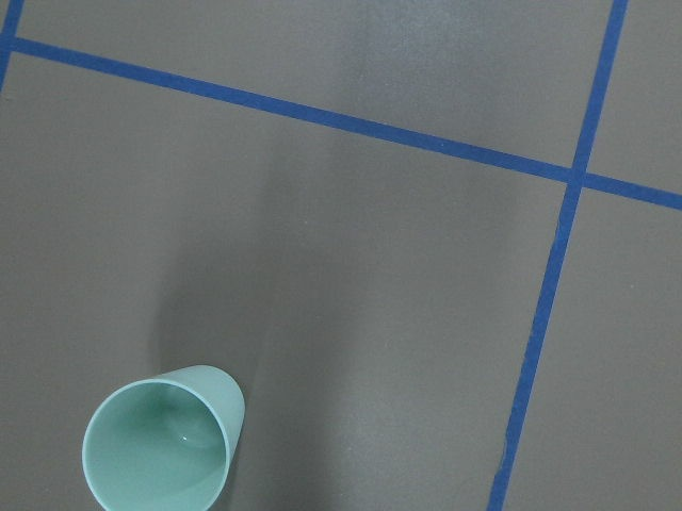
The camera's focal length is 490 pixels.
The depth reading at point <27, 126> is 33.7 cm.
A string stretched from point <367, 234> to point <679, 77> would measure 23.3 cm.
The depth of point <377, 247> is 33.1 cm.
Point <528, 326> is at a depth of 32.9 cm.
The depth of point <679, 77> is 32.6 cm.
